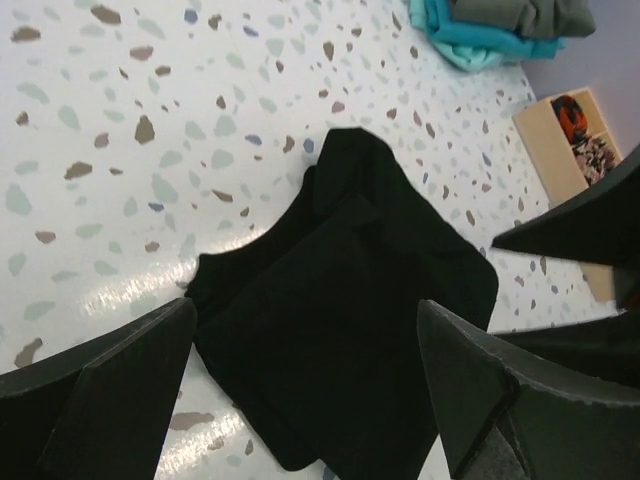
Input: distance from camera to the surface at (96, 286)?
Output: From the viewpoint of this photo, the surface at (96, 286) is 26.4 centimetres away.
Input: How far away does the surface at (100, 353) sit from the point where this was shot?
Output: The scene depth at the surface at (100, 353) is 9.0 centimetres.
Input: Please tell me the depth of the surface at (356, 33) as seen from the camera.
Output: From the lens, the surface at (356, 33) is about 46.0 centimetres away.
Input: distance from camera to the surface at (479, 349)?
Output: The distance from the camera to the surface at (479, 349) is 9.4 centimetres.
